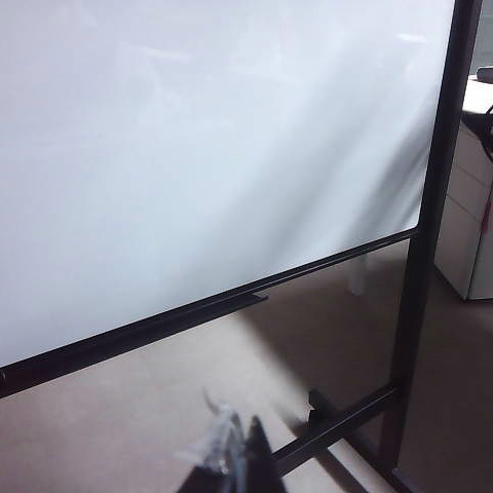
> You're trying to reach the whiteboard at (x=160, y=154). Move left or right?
left
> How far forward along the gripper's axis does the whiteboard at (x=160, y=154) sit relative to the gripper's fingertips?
around 37.4 centimetres
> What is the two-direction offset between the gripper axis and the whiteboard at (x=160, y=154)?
left: 11.7 centimetres and down: 6.1 centimetres
